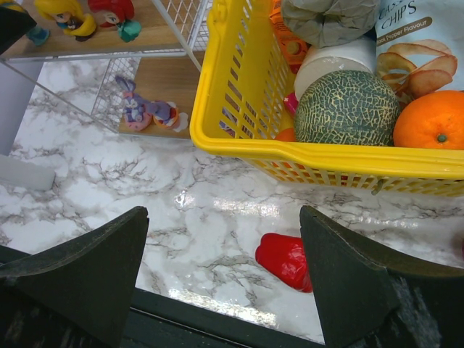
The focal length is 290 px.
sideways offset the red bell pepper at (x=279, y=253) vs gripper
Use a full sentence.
With respect to the gripper tips, the lateral displacement of the red bell pepper at (x=279, y=253) is 6.7 centimeters right.

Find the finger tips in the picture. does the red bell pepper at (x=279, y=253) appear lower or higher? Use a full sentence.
In the picture, the red bell pepper at (x=279, y=253) appears lower than the finger tips.

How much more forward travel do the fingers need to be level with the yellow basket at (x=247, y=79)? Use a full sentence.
Along the tool axis, the yellow basket sits beyond the tool tip by 22.4 centimeters.

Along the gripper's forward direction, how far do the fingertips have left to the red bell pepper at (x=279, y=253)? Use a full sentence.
The along-axis distance from the fingertips to the red bell pepper at (x=279, y=253) works out to 8.2 centimeters.

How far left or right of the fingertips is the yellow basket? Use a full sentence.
The side-to-side move that centers the gripper on the yellow basket is 2.4 centimeters right.

